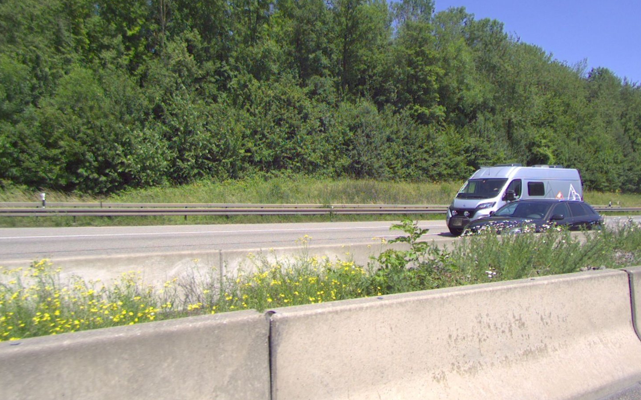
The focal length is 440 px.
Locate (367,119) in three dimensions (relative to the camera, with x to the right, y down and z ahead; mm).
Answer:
(3698, -6160, 34793)

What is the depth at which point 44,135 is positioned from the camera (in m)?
23.1

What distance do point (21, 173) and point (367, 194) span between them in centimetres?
2078

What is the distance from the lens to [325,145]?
32.7 metres

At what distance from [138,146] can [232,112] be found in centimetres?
963

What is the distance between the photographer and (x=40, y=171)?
22.4 meters

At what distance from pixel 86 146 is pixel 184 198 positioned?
6635mm

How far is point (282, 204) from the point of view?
22.8 metres

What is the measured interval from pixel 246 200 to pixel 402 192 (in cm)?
1344

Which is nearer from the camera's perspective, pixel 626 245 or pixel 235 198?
pixel 626 245

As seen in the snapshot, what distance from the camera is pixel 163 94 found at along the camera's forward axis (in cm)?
2808

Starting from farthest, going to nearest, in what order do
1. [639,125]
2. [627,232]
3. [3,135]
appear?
[639,125] > [3,135] > [627,232]

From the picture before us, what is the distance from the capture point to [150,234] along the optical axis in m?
13.1

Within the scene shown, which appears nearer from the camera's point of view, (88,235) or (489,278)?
(489,278)

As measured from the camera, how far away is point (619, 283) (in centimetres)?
397

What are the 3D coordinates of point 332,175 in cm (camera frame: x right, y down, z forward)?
(88, -183, 3340)

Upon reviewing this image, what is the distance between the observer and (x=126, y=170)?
25.6 metres

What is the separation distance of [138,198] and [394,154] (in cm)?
2288

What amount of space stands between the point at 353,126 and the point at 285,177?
8130 millimetres

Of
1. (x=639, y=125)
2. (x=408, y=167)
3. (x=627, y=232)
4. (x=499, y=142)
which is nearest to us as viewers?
(x=627, y=232)

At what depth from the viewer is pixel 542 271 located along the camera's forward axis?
13.3 feet

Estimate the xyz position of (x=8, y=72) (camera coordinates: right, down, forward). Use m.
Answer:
(-17.21, -6.75, 23.26)

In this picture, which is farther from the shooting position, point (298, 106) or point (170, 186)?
point (298, 106)
